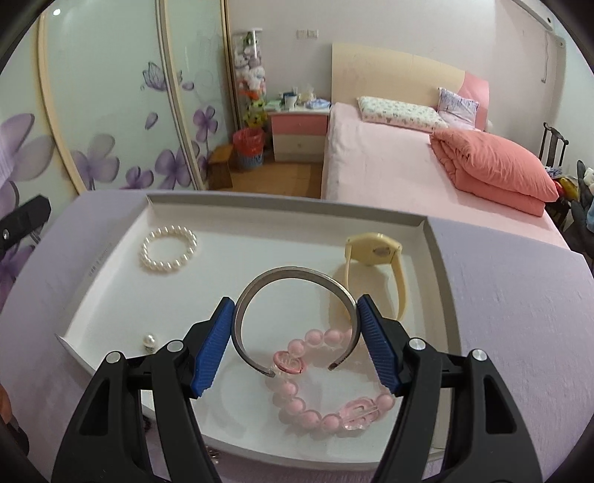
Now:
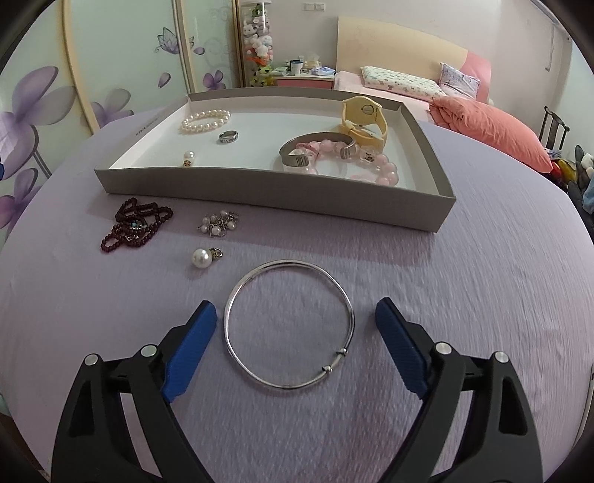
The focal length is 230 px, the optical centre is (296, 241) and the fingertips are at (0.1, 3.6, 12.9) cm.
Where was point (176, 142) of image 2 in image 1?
[134, 287]
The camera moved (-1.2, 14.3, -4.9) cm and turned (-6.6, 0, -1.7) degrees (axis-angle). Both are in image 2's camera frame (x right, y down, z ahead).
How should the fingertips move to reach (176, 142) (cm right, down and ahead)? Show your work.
Same point in image 1: (134, 287)
Lens distortion: too large to triangulate
Depth by eye ≈ 24.0 cm
Right of the camera ≈ -15.0 cm
Down from the camera ≈ -12.4 cm
Offset = (right, down, depth) − fingertips = (-15.0, -12.4, 24.0) − (0.1, 3.6, 12.9) = (-15.1, -16.0, 11.1) cm
Would the fingertips close on that exact spot? no
